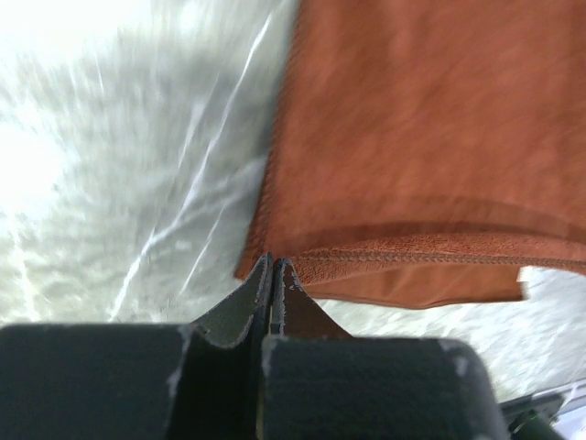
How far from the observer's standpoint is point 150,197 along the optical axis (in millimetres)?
178

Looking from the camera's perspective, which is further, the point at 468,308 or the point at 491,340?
the point at 491,340

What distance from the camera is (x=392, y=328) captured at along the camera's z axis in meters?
0.30

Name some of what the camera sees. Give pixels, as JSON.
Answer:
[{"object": "cloth", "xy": [412, 137]}]

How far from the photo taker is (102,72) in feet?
0.49

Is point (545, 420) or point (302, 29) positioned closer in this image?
point (302, 29)

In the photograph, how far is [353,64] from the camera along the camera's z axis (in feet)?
0.62

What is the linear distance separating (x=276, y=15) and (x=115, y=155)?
0.10 m

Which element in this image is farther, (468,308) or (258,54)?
(468,308)

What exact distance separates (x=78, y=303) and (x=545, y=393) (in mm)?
627

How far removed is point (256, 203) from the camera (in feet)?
0.67

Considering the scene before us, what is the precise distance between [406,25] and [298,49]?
0.06m

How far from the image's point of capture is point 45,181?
15.7cm

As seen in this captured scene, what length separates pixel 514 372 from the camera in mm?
445

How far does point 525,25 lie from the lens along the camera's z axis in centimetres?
22.3

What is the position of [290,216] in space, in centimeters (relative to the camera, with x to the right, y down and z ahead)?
(-0.1, -0.3, 19.0)

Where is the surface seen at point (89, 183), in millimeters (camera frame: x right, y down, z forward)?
(-93, -18, 164)
